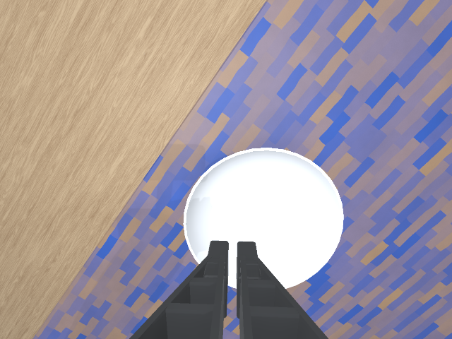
Horizontal alignment with the bowl @ (267, 212) requires moving which way, left or right?
Options: left | right
right
How far away from the viewer does the bowl @ (267, 212) sit?
Options: 651 mm | 311 mm
311 mm
If the end effector should aim straight at the point at (385, 337), what in-plane move is needed?
Options: left 253 mm / down 293 mm | left 253 mm / up 293 mm | right 253 mm / down 293 mm | right 253 mm / up 293 mm
right 253 mm / down 293 mm
Verify: TCP axis passes within 48 mm of the point at (254, 203).
Options: No | Yes
No
Is the target, the point at (361, 223), left or right of where the fingers are?
Options: right | left
right
